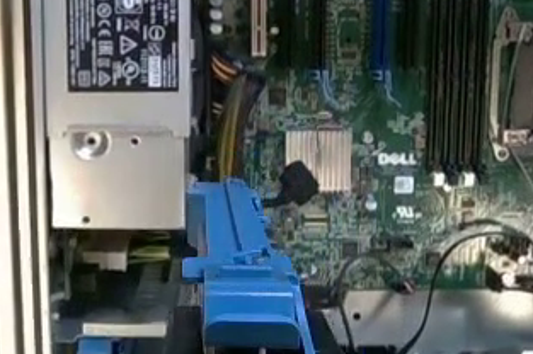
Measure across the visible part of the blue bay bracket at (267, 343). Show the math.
Actual size ≈ 1.8 cm
Edges: (210, 351), (310, 338)
Size in pixels = sqrt((310 - 210)^2 + (351 - 338)^2) = 101 px
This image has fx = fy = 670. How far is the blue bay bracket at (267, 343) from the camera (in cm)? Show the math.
Distance = focal length * actual size / size in pixels = 670 * 1.8 / 101 = 11.9 cm
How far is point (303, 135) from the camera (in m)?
0.454
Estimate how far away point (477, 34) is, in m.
0.449
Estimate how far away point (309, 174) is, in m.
0.416
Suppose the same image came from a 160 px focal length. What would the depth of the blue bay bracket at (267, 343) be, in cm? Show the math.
Distance = focal length * actual size / size in pixels = 160 * 1.8 / 101 = 2.9 cm
